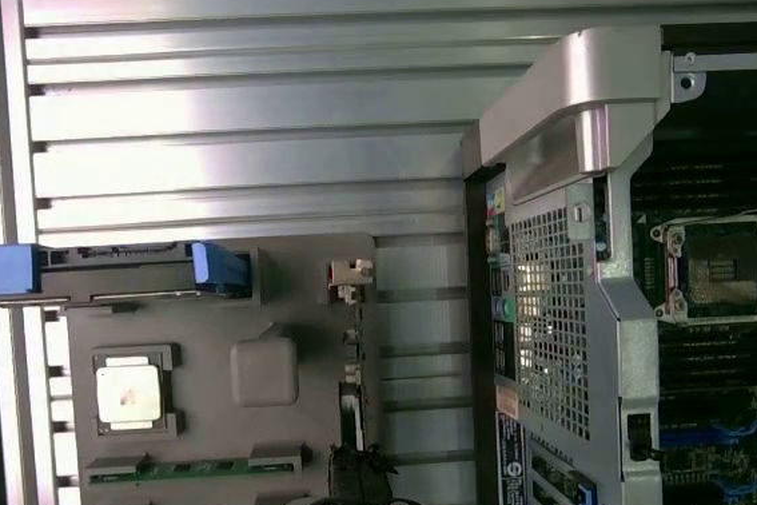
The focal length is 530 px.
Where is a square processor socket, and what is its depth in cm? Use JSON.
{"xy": [127, 384], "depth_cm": 35.5}
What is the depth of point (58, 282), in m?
0.221
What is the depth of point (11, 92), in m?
0.371
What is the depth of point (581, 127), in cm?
22.3
